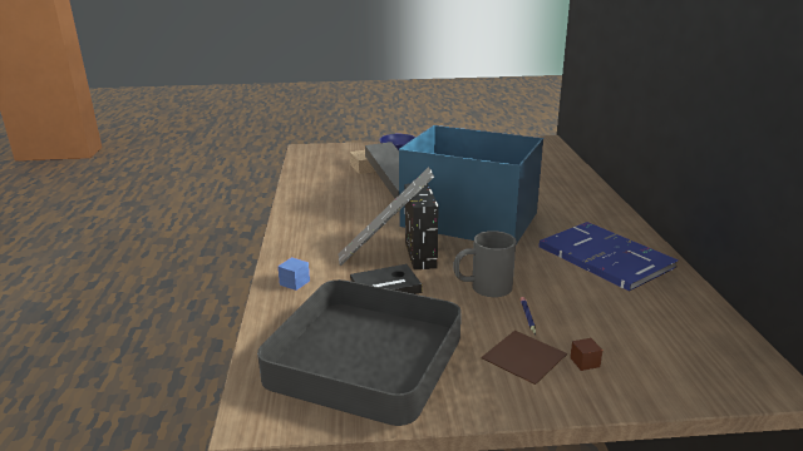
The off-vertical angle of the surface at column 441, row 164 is 0°.
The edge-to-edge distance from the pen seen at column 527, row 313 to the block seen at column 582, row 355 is 6.5 cm.
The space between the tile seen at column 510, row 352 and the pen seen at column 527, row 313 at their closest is 0.6 cm.
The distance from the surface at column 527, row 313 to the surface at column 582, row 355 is 14.3 cm.
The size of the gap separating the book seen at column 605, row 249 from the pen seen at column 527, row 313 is 16.3 cm.
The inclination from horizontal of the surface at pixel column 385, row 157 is 10°.
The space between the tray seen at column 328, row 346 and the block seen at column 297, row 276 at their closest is 8.1 cm.
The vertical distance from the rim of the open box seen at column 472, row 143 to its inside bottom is 16.5 cm.
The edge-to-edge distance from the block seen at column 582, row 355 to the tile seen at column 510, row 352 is 0.7 cm.
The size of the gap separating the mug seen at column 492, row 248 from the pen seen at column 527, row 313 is 2.7 cm.
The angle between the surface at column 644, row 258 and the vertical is 90°.
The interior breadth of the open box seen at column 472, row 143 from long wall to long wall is 17.4 cm.
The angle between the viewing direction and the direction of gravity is 65°.
